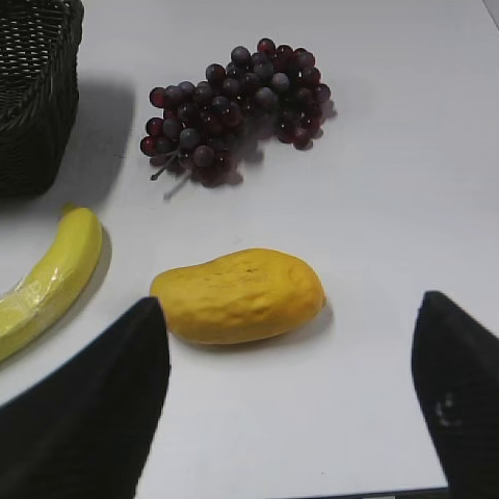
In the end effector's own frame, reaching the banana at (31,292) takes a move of 0.172 m to the left, 0.107 m down and 0.202 m forward.
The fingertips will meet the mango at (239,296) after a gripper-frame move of 0.031 m to the left, 0.098 m down and 0.177 m forward.
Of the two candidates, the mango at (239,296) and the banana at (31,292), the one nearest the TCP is the mango.
